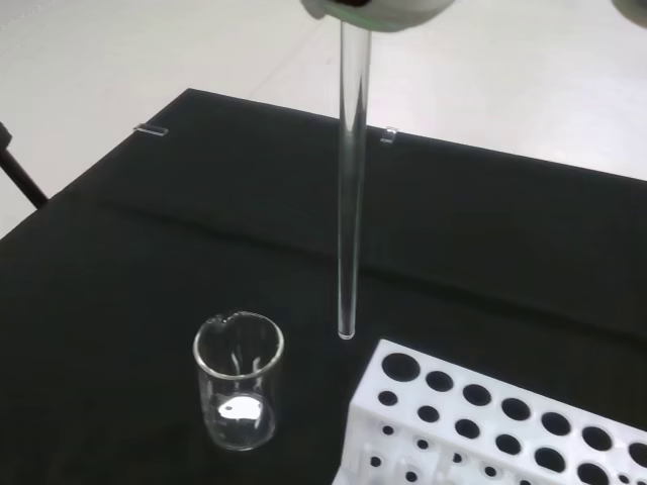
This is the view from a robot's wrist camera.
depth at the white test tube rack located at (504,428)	44 cm
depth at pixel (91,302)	63 cm
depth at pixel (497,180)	85 cm
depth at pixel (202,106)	97 cm
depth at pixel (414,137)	93 cm
